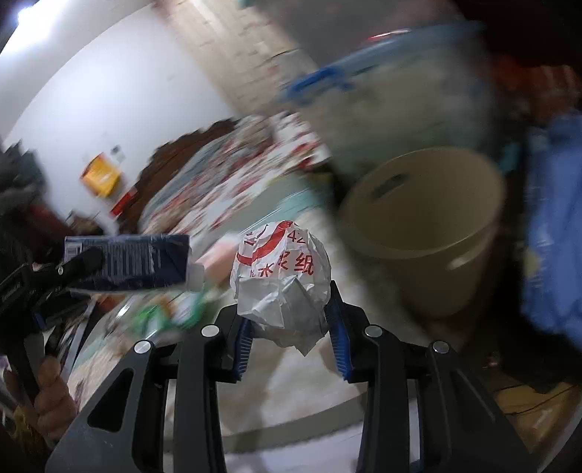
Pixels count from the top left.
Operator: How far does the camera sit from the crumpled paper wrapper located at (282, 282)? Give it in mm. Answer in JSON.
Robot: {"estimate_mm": 84}
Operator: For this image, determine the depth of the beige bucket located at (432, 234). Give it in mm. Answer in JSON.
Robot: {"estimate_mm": 351}
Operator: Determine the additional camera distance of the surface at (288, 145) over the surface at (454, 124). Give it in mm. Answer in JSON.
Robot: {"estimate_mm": 883}
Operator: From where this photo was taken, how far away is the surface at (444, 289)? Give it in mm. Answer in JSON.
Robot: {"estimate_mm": 233}
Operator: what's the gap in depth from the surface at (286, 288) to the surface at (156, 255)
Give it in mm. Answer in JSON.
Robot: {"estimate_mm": 61}
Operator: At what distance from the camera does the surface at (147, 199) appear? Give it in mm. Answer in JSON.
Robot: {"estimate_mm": 2077}
